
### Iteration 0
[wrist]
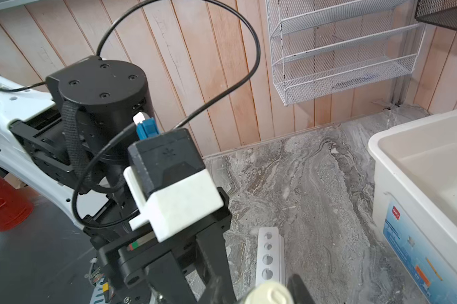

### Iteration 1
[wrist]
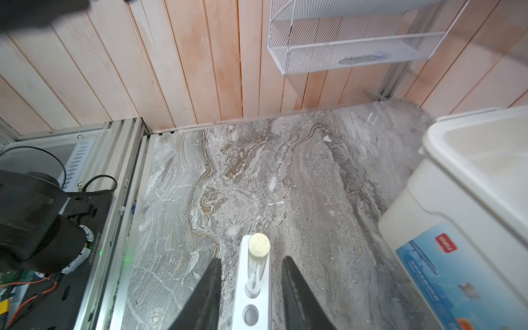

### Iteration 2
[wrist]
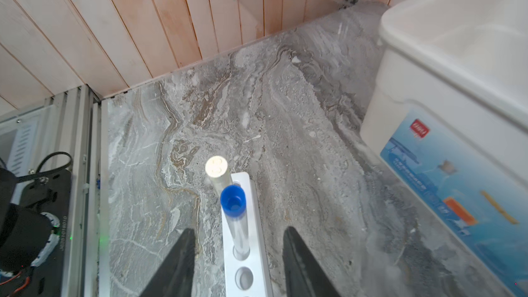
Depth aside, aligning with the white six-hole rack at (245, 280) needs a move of 1 centimeter right and 13 centimeters down.
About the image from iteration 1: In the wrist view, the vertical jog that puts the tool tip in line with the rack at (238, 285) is 12 centimeters down.
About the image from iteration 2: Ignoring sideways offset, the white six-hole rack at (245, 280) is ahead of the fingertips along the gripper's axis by 5 centimeters.
